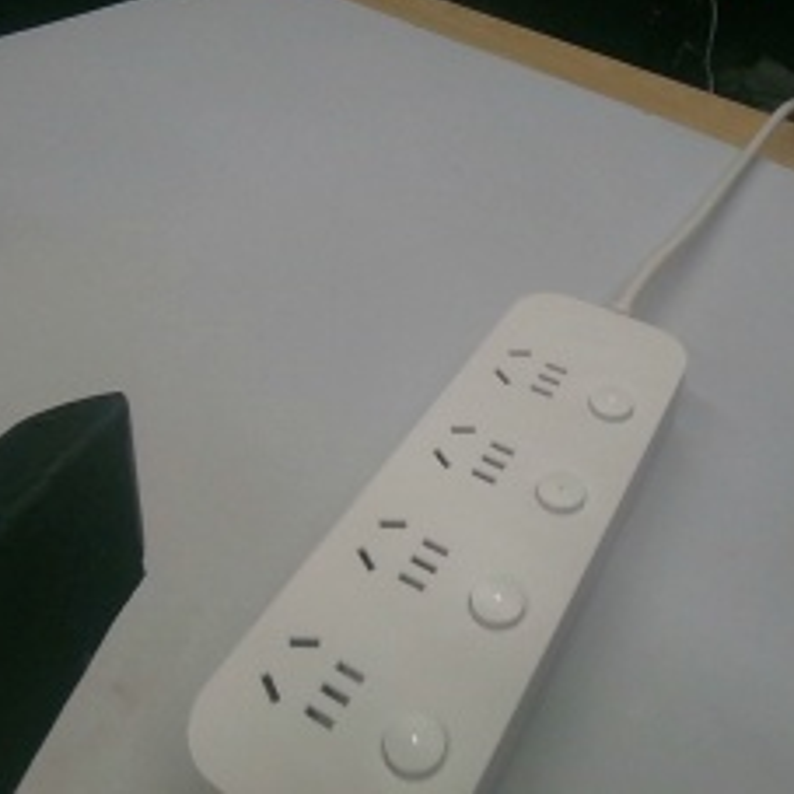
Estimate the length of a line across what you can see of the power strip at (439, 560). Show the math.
Actual size ≈ 6.7 cm
Edge pixels: (360, 496), (548, 648)
Size in the image = √((548 − 360)² + (648 − 496)²) = 242 px
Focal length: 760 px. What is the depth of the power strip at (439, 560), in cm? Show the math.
Depth = focal length × actual size / size in the image = 760 × 6.7 / 242 = 21.0 cm
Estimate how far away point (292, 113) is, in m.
0.463
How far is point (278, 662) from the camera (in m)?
0.189
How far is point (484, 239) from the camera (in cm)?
37.1
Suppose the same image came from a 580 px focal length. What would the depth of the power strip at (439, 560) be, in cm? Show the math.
Depth = focal length × actual size / size in the image = 580 × 6.7 / 242 = 16.1 cm
